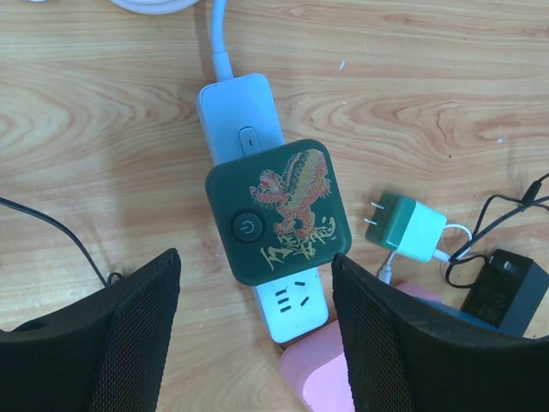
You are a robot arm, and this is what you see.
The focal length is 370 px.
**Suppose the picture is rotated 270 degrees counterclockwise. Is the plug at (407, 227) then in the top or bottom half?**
Bottom

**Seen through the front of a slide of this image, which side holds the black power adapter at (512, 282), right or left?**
Right

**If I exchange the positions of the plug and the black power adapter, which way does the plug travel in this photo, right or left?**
Right

